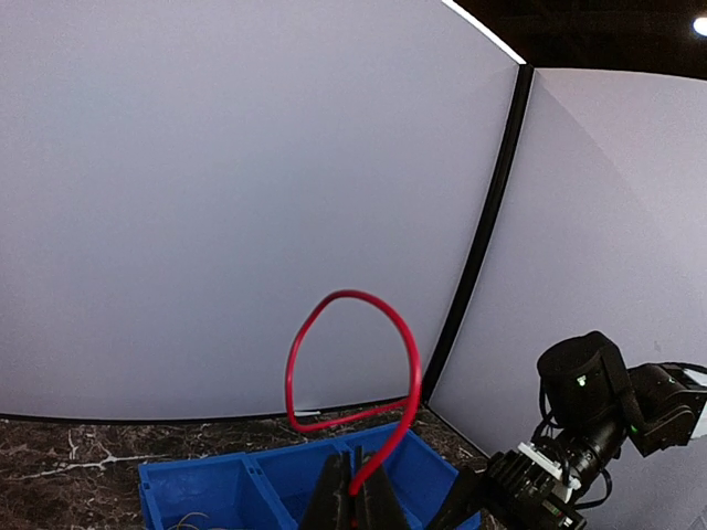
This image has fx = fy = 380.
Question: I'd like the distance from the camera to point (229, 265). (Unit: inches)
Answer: Approximately 24.6 inches

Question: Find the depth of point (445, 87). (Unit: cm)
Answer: Approximately 73.2 centimetres

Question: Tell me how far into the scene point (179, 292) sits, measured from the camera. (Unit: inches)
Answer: Approximately 23.2 inches

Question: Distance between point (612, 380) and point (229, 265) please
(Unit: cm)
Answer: Approximately 56.9 centimetres

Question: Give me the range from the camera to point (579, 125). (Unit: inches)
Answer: Approximately 28.1 inches

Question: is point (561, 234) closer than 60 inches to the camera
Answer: Yes

